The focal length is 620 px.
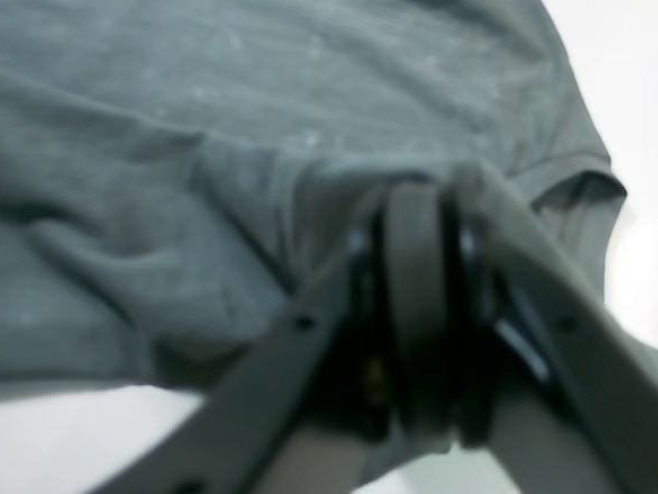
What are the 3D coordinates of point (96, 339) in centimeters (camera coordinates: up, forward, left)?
(-3.7, 26.5, 8.9)

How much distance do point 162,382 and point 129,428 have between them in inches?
0.94

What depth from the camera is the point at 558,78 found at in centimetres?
35.9

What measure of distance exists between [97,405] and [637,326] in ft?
0.826

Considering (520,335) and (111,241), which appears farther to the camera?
(111,241)

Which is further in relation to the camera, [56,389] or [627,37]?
[627,37]

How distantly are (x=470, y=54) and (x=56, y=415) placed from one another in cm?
27.5

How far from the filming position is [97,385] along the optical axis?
0.264 metres

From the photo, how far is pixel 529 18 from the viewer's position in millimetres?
375

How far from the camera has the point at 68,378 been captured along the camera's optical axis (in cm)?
26.4

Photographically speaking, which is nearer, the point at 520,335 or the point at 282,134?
the point at 520,335

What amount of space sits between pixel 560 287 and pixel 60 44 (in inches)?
12.05

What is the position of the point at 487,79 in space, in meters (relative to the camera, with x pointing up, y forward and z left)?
(0.096, 0.353, -0.092)

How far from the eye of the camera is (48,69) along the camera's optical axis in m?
0.320

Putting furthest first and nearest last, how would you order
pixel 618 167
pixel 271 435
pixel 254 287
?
pixel 618 167, pixel 254 287, pixel 271 435

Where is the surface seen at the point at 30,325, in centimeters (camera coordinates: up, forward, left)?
(-3.2, 26.7, 11.5)

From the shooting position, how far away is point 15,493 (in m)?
0.246

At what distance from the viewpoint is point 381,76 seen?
0.345 metres

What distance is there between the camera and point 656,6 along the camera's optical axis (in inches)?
15.60

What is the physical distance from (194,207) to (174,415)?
82 millimetres

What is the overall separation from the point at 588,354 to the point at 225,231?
19.9 cm

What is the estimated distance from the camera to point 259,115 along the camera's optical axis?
0.325 meters

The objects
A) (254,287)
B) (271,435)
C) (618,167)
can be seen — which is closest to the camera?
(271,435)
